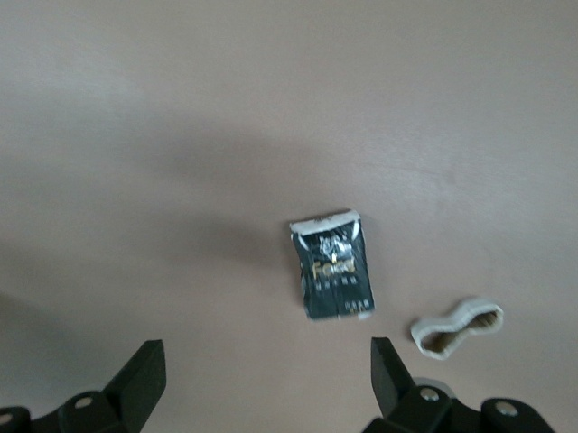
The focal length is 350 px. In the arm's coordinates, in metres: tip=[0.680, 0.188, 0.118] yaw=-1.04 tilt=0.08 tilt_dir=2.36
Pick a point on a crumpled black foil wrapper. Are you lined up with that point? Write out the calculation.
Crumpled black foil wrapper: pixel (332, 266)
Where the gripper would land: (288, 271)
Gap right in the image ≈ 0.034 m
Gap up in the image ≈ 0.014 m
Image right, in the arm's axes = (cos(yaw), sin(yaw)) = (cos(-1.04), sin(-1.04)) = (0.506, -0.862)
Image up, in the arm's axes = (-sin(yaw), cos(yaw)) = (0.862, 0.506)
Move = gap right × image right + gap up × image up = 0.034 × (0.506, -0.862) + 0.014 × (0.862, 0.506) = (0.029, -0.022) m
New position = tip + move = (0.680, 0.188) + (0.029, -0.022) = (0.709, 0.166) m
Length of the move = √(0.029² + (-0.022)²) = 0.036 m
Lined up (within 0.02 m)? 0.036 ≥ 0.02, so no
